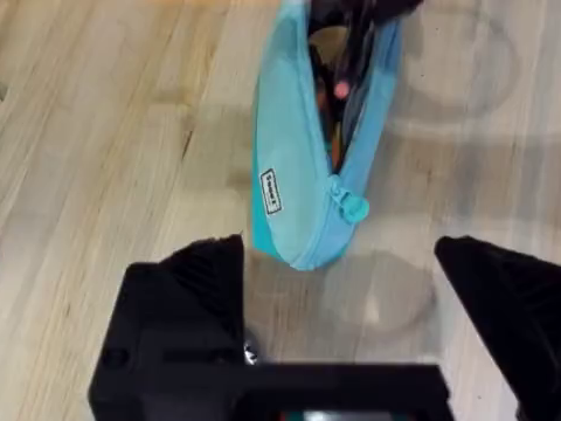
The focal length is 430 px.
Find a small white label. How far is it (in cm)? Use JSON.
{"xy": [272, 200], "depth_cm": 31.8}
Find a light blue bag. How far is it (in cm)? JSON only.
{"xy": [311, 206], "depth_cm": 28.2}
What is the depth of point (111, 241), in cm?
37.0
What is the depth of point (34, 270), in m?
0.369
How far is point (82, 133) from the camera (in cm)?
39.4
